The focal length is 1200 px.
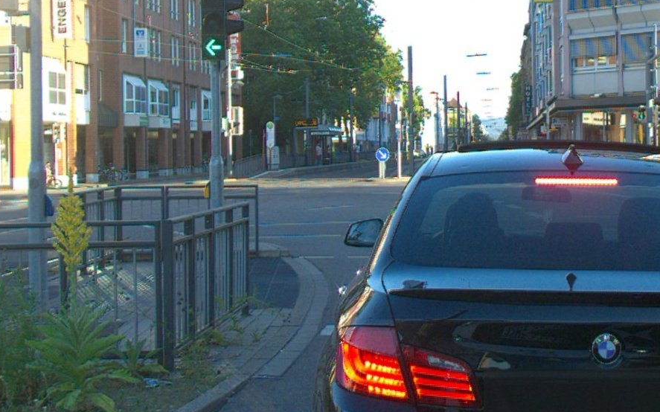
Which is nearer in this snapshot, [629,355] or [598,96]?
[629,355]

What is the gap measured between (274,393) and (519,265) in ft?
13.4

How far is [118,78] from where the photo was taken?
250 ft

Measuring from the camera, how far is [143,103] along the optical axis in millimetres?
79347

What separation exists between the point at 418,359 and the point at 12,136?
6697 cm

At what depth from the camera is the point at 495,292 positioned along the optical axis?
3425 mm

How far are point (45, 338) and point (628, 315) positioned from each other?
4.53 metres

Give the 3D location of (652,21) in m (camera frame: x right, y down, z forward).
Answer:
(15.35, -8.36, 55.87)

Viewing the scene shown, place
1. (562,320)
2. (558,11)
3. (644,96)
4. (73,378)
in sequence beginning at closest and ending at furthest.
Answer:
(562,320)
(73,378)
(644,96)
(558,11)

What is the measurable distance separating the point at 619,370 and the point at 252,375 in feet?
15.7

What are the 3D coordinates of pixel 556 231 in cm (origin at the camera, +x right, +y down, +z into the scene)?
(65, 7, 343)

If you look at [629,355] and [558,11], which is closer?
[629,355]

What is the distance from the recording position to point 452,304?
3485 mm

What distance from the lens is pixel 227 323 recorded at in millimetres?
10069

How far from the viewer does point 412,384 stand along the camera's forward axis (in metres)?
3.54

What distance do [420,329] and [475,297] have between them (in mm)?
197

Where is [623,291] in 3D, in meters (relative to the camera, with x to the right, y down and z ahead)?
(0.83, 0.23, 3.37)

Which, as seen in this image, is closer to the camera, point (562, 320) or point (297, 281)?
point (562, 320)

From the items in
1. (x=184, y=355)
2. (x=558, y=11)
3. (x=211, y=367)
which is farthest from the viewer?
(x=558, y=11)

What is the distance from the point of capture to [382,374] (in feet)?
11.6

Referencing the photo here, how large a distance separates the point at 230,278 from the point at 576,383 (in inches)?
261

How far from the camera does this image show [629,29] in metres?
56.8

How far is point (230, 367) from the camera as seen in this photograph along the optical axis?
8135 millimetres
